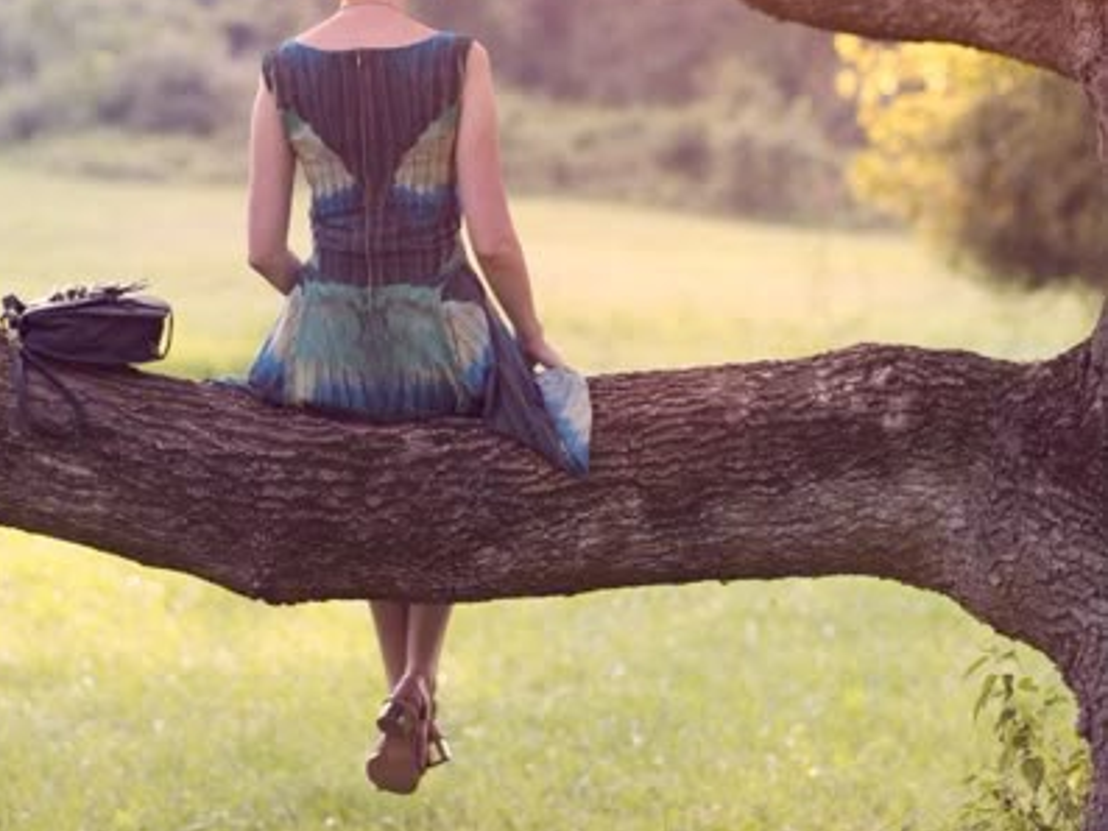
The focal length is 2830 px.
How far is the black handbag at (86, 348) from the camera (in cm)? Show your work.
Edges: (0, 324), (172, 324)
Real span ~ 35.3 cm
Apparent span = 172 - 0 = 172 px
Depth = focal length * real span / apparent span = 2830 * 35.3 / 172 = 580.8 cm
